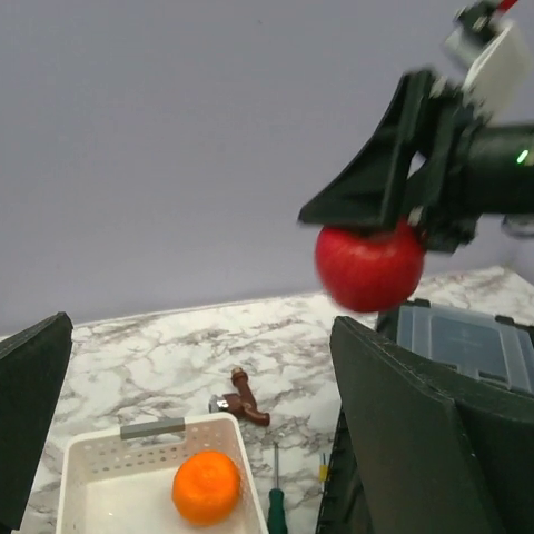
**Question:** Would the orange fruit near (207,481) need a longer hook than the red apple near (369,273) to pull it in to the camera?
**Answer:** yes

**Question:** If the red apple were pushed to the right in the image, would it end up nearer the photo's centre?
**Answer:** no

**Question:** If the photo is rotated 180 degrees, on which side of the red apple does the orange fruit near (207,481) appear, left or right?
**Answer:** right

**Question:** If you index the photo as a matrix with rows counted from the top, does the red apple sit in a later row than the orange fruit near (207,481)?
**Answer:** no

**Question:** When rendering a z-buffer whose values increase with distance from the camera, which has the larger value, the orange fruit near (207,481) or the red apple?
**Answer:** the orange fruit

